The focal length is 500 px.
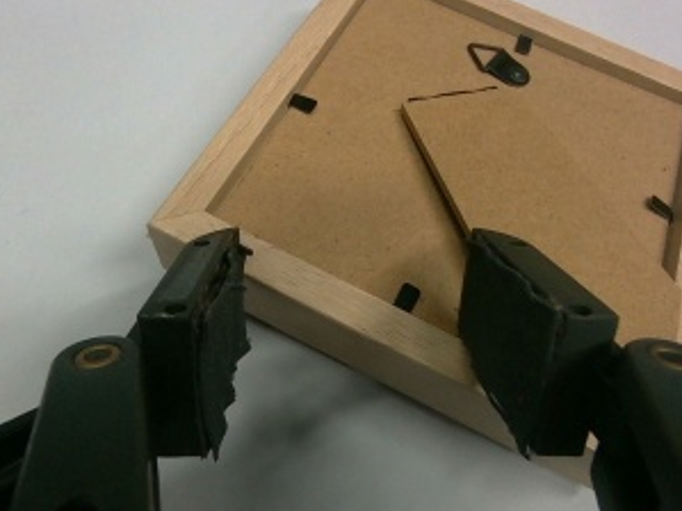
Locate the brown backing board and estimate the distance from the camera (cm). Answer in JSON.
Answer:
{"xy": [372, 172], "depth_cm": 13.3}

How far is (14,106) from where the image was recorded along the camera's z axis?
142mm

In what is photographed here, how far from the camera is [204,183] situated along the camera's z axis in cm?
11.2

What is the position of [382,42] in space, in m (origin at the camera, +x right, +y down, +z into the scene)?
(0.013, -0.071, 0.165)

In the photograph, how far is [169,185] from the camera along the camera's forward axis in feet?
0.458

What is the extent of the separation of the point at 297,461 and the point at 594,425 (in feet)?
0.216

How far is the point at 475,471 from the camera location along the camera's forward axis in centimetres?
11.9

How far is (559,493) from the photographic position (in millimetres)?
120

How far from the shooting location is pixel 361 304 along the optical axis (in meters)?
0.108

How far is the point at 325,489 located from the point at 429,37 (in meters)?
0.143

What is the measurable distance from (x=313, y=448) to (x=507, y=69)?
0.133m

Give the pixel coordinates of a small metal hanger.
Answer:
(496,65)

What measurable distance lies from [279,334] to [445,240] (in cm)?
4.8

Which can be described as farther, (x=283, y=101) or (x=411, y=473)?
(x=283, y=101)

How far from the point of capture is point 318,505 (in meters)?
0.110

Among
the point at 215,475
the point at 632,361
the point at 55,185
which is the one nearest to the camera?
the point at 632,361

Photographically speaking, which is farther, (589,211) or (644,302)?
(589,211)

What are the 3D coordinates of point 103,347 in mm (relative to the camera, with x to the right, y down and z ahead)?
(-31, 12, 62)

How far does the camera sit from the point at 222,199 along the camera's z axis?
0.384ft
